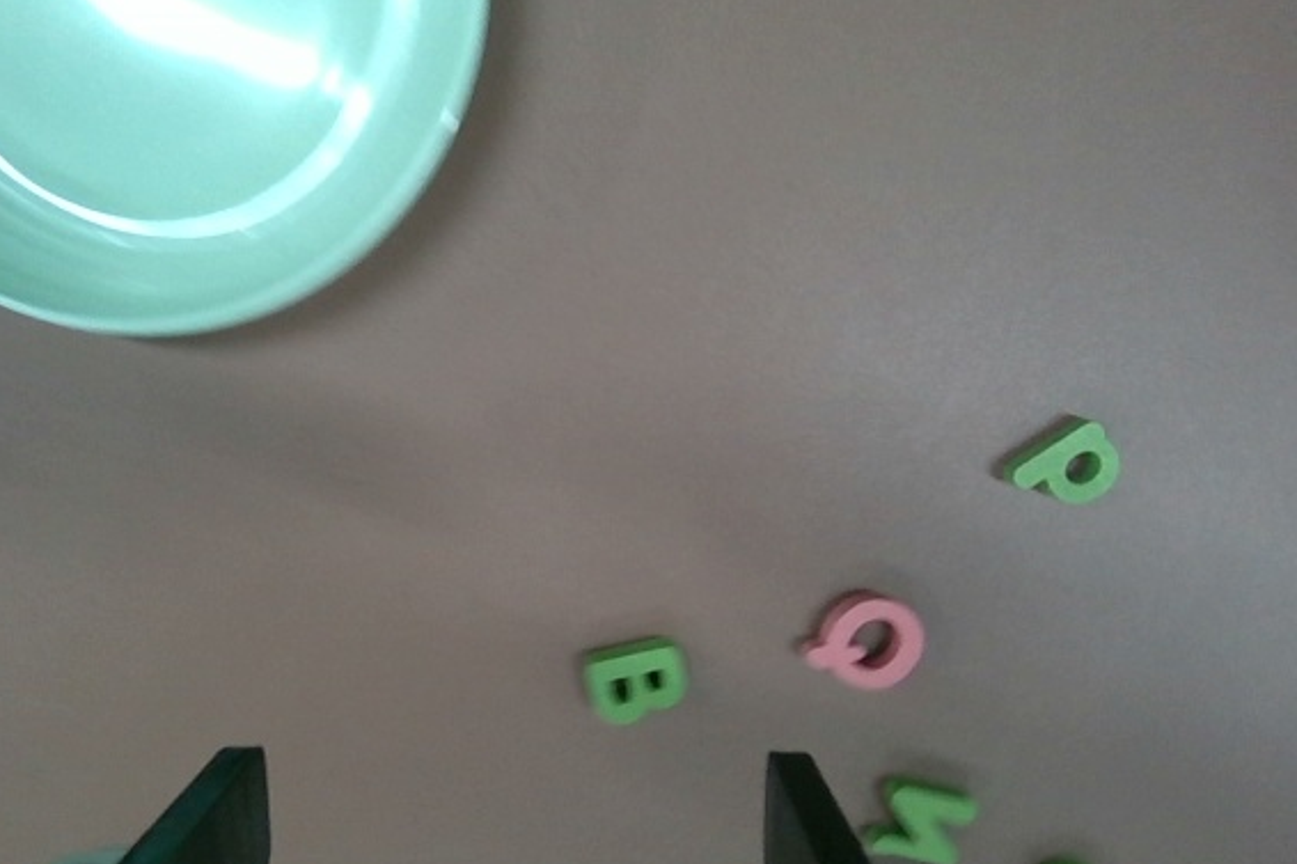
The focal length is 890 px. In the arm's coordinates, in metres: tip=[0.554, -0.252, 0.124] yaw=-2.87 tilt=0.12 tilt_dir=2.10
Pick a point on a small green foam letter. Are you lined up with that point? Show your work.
Small green foam letter: pixel (638, 677)
Spot straight below the gripper: (527, 572)
Gap right in the picture ≈ 0.036 m
Gap up in the picture ≈ -0.037 m
Picture right, in the arm's axes = (cos(yaw), sin(yaw)) = (cos(-2.87), sin(-2.87)) = (-0.963, -0.268)
Picture up, in the arm's axes = (-sin(yaw), cos(yaw)) = (0.268, -0.963)
Move = gap right · picture right + gap up · picture up = 0.036 · (-0.963, -0.268) + (-0.037) · (0.268, -0.963) = (-0.045, 0.026) m
Target = tip + move = (0.554, -0.252) + (-0.045, 0.026) = (0.509, -0.226) m
Length of the move = √((-0.045)² + 0.026²) = 0.052 m
Lined up (within 0.02 m)? 0.052 ≥ 0.02, so no
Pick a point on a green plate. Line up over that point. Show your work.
Green plate: pixel (134, 120)
Spot straight below the gripper: (527, 572)
Gap right in the picture ≈ -0.110 m
Gap up in the picture ≈ 0.144 m
Picture right, in the arm's axes = (cos(yaw), sin(yaw)) = (cos(-2.87), sin(-2.87)) = (-0.963, -0.268)
Picture up, in the arm's axes = (-sin(yaw), cos(yaw)) = (0.268, -0.963)
Move = gap right · picture right + gap up · picture up = -0.110 · (-0.963, -0.268) + 0.144 · (0.268, -0.963) = (0.145, -0.109) m
Target = tip + move = (0.554, -0.252) + (0.145, -0.109) = (0.699, -0.361) m
Length of the move = √(0.145² + (-0.109)²) = 0.181 m
Lined up to begin with (within 0.02 m)? 0.181 ≥ 0.02, so no
